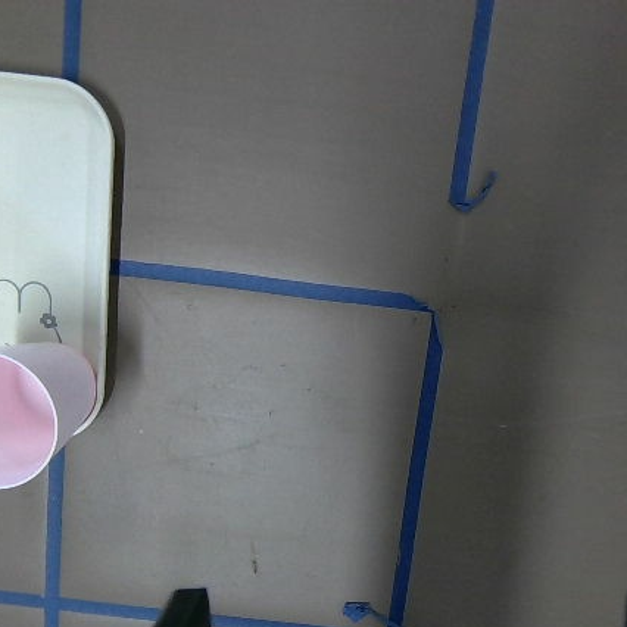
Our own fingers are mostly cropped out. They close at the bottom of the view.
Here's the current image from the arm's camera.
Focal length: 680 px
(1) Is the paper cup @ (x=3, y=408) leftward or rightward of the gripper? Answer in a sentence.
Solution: Relative to the gripper, the paper cup @ (x=3, y=408) is on the left.
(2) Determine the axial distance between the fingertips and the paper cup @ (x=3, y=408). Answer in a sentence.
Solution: The approach-axis offset between the TCP and the paper cup @ (x=3, y=408) is 10.6 in.
